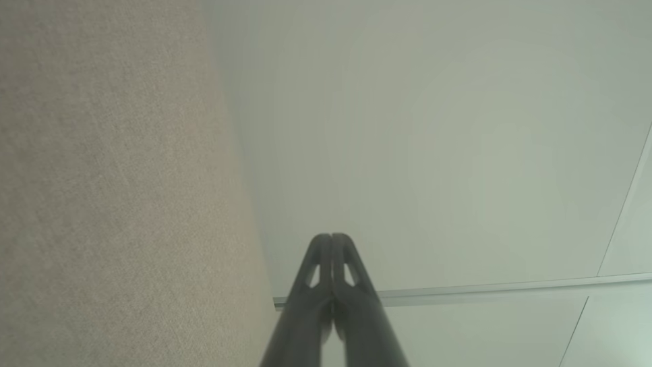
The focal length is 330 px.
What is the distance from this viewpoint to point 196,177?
308 mm

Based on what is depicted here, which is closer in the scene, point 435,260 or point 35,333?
point 35,333

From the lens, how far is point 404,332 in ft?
3.349

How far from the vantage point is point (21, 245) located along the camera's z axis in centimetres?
14.0

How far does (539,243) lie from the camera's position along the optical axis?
2.913ft

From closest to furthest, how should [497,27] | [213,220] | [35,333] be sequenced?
1. [35,333]
2. [213,220]
3. [497,27]

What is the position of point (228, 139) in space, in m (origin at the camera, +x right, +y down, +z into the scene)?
(-0.122, -0.054, 0.424)

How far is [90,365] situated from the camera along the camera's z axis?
0.165 metres

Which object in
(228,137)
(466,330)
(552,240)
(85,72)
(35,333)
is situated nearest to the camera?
(35,333)

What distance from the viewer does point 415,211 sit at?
2.818 feet

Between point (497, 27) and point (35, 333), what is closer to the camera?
point (35, 333)

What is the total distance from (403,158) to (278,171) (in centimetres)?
30.4

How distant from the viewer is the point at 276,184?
835 millimetres

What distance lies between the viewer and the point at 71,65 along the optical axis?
181 mm

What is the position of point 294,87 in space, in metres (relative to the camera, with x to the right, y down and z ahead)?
(-0.067, -0.208, 0.748)

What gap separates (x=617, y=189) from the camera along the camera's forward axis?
2.678 feet

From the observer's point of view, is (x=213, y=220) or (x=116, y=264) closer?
(x=116, y=264)

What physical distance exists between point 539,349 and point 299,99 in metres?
1.139

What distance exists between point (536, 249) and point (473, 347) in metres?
0.412

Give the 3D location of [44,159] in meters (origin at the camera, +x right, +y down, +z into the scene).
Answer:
(-0.132, -0.011, 0.157)

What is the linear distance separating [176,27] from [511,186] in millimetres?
804

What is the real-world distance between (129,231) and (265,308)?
1.034 feet

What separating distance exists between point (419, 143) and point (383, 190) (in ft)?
0.473
